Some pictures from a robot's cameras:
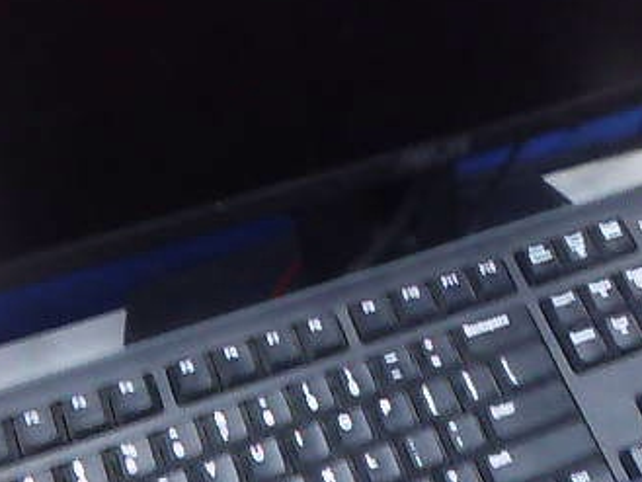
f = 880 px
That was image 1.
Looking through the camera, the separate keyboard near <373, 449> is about thirty-six centimetres away.
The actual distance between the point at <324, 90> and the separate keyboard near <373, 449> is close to fifteen centimetres.
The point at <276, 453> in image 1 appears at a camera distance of thirty-six centimetres.
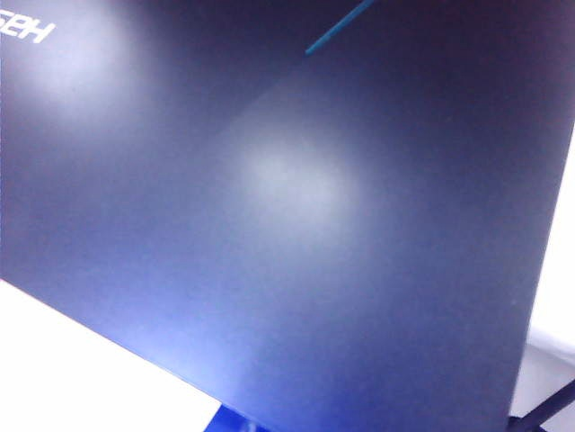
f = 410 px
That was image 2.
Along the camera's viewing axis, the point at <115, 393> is sixteen centimetres out.
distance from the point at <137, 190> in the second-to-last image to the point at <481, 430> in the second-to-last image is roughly seventeen centimetres
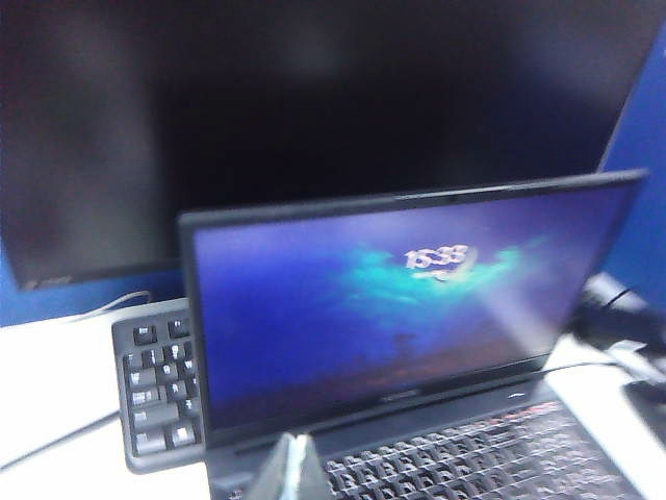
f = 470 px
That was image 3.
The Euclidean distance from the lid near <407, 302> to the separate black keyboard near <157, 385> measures twenty-five centimetres.
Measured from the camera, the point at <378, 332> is thirty-nine centimetres away.
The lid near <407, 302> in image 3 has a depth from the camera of thirty-eight centimetres.
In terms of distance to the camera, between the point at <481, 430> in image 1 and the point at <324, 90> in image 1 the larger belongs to the point at <481, 430> in image 1.
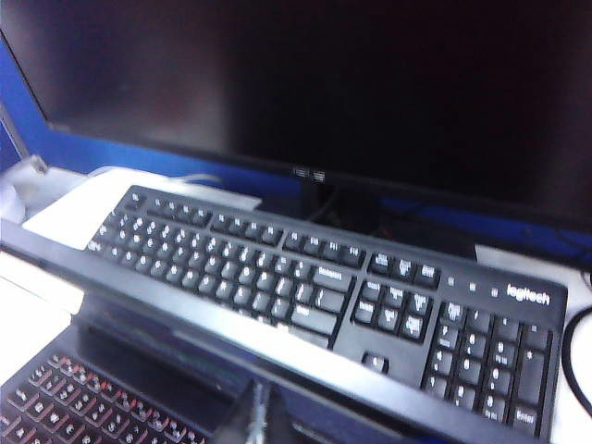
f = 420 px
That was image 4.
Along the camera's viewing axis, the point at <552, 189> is twenty-five centimetres out.
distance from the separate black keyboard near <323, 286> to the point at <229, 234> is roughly eleven centimetres
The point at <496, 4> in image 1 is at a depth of thirty-one centimetres.
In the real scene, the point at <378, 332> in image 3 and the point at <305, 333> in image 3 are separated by six centimetres, point to point.
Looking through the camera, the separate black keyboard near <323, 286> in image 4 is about thirty-six centimetres away.
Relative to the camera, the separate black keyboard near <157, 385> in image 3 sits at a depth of forty-four centimetres.
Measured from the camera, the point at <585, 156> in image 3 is fifty-five centimetres away.
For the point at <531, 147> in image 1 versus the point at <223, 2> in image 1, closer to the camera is the point at <223, 2> in image 1.
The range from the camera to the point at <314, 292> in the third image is thirty-four centimetres.
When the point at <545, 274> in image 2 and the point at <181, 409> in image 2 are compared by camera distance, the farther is the point at <181, 409> in image 2.
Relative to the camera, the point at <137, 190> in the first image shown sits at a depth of thirty centimetres.
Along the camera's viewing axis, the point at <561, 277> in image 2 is twelve centimetres out.
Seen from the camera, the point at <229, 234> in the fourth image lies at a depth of forty-two centimetres.
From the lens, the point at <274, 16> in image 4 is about twenty-six centimetres away.
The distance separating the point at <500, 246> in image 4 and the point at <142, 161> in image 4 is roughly fifty-one centimetres.
